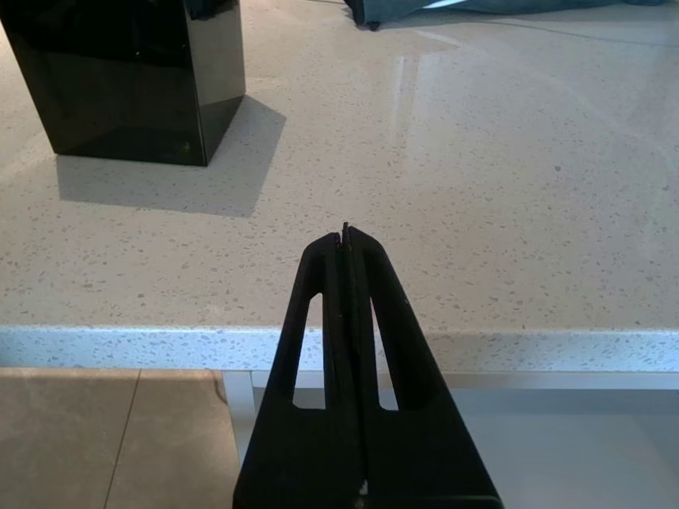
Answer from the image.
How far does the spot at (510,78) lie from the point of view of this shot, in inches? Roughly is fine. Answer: The camera is 19 inches from the spot at (510,78).
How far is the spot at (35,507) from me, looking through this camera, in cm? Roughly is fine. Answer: It's 98 centimetres away.
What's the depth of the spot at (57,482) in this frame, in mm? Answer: Its depth is about 1018 millimetres.
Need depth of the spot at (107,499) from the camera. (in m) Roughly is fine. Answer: 1.00 metres, roughly.
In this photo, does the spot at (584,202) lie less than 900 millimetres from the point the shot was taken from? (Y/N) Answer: Y
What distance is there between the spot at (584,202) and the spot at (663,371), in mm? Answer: approx 117 millimetres
